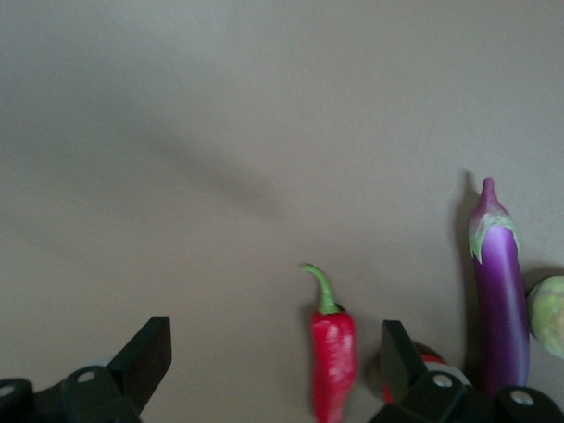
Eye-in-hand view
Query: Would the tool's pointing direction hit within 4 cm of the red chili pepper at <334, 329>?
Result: no
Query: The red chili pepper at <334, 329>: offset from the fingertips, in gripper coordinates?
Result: 4.2 cm to the right, then 6.3 cm down, then 15.1 cm forward
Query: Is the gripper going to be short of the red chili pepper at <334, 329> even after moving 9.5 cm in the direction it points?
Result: yes
